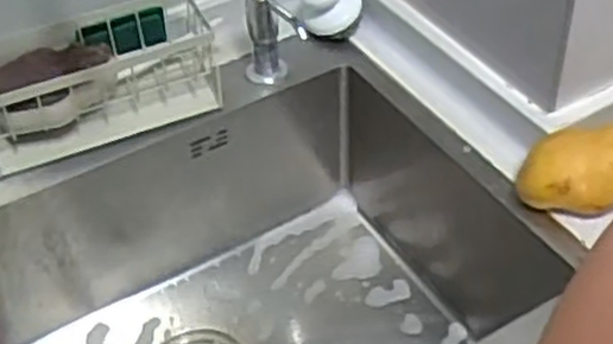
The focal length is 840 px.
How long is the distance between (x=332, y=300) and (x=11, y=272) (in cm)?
34.2

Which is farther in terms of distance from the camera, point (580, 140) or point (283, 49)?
point (283, 49)

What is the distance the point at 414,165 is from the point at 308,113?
0.18m

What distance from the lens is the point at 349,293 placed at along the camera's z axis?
947mm

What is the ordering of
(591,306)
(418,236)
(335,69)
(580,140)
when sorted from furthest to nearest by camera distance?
(418,236) > (335,69) > (580,140) > (591,306)

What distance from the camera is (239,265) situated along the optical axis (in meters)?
0.98

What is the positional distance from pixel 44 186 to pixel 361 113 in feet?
1.22

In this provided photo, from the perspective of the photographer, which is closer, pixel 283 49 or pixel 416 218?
pixel 283 49

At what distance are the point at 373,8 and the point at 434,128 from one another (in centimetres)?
16.8

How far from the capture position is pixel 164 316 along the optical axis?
933mm

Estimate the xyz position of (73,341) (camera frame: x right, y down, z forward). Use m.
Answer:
(-0.252, 0.181, 0.913)

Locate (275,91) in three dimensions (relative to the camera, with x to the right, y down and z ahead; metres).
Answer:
(-0.034, -0.086, 0.888)

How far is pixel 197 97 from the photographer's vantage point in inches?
33.93

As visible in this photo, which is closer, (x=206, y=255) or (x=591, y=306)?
(x=591, y=306)

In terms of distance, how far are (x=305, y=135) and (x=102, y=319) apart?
30.3 centimetres

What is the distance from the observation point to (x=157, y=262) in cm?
97.6

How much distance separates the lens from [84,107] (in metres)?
0.79

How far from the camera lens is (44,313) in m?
0.89

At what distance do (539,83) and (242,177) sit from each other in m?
0.34

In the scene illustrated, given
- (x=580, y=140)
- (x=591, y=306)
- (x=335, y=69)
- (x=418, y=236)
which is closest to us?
(x=591, y=306)

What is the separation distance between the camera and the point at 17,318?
0.88 meters

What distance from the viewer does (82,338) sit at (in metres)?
0.92

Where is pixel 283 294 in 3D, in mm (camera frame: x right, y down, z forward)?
(-27, 135, 954)
